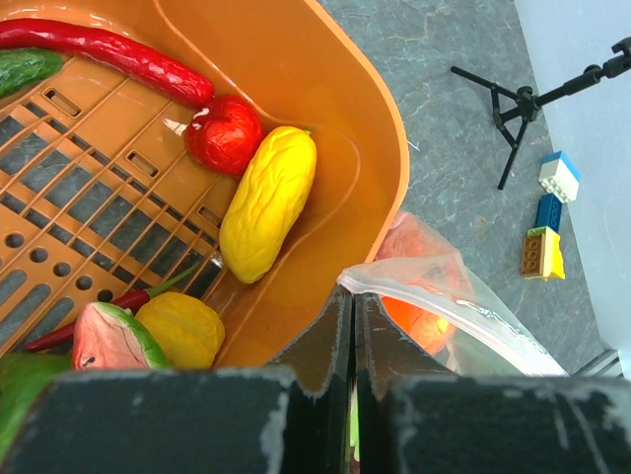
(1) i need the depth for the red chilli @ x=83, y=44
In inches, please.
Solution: 12.0 in
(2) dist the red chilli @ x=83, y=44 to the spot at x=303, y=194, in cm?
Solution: 17.9 cm
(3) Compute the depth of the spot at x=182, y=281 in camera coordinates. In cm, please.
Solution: 33.5 cm
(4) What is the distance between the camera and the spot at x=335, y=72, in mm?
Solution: 280 mm
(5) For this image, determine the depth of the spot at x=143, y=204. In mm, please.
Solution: 332 mm
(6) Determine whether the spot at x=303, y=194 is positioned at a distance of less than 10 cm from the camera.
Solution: no
